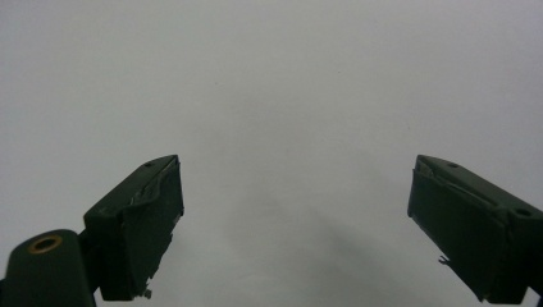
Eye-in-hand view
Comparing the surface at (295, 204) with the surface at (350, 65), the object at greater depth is the surface at (350, 65).
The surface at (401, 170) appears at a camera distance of 5.9 in.
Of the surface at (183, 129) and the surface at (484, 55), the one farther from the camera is the surface at (484, 55).
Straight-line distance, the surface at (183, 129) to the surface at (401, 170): 4.7 in.
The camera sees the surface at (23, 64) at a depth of 6.5 in.
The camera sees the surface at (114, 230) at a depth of 2.4 in.
